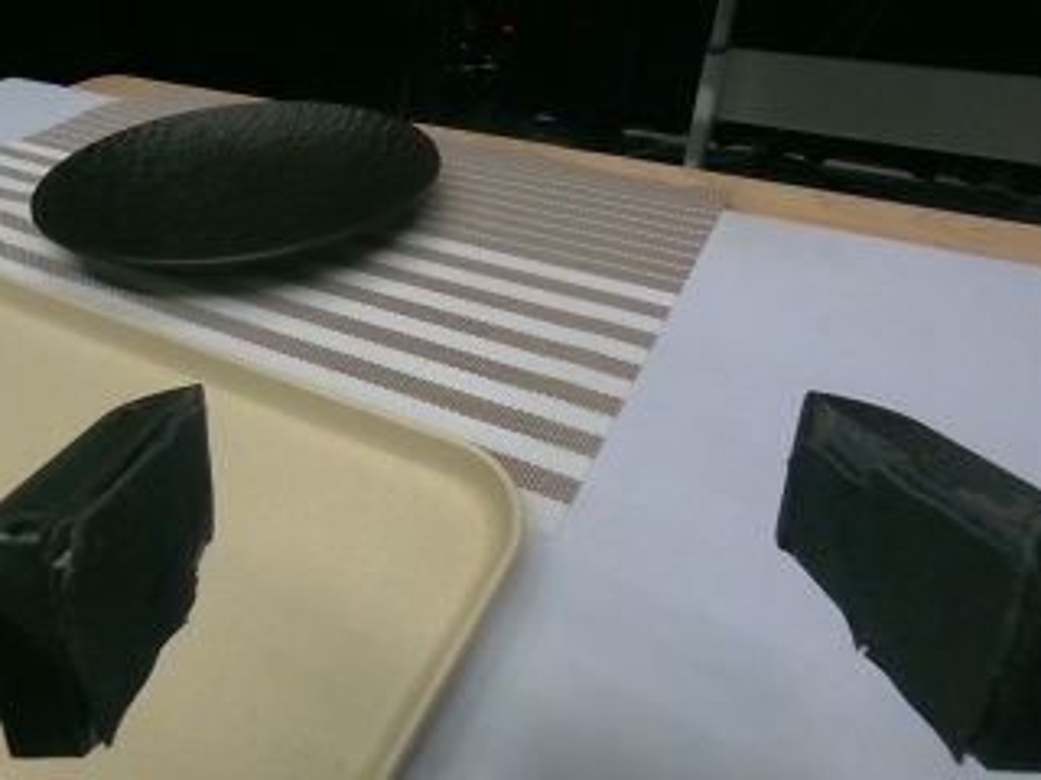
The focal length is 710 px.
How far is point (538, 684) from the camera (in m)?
0.174
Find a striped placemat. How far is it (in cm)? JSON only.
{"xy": [470, 320], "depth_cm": 29.7}
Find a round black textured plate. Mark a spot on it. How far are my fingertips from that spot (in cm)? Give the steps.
Where the fingertips would meet: at (481, 430), depth: about 11.2 cm
Round black textured plate: at (222, 186), depth: about 38.9 cm
Forward = object depth - fingertip depth = 38.9 - 11.2 = 27.7 cm
Right of the fingertips: about -12.0 cm
Down from the fingertips: about -11.8 cm
Total distance = sqrt(forward^2 + right^2 + down^2) = sqrt(27.7^2 + (-12.0)^2 + (-11.8)^2) = 32.4 cm
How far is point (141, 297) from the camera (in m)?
0.318
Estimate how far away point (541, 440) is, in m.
0.241
